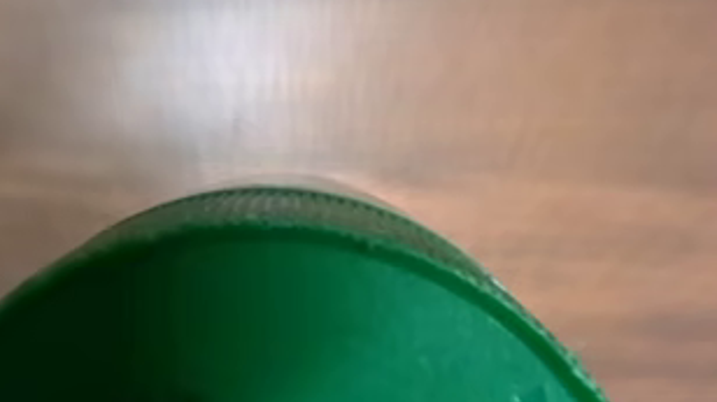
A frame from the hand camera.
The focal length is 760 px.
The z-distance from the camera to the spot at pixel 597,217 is 34.0 centimeters.
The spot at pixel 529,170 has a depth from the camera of 32.6 centimeters.
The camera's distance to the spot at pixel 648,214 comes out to 34.9 centimeters.
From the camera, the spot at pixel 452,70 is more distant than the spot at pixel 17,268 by 5.2 centimeters.
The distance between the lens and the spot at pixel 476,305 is 6.1 centimeters.
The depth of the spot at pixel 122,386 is 5.9 centimeters.
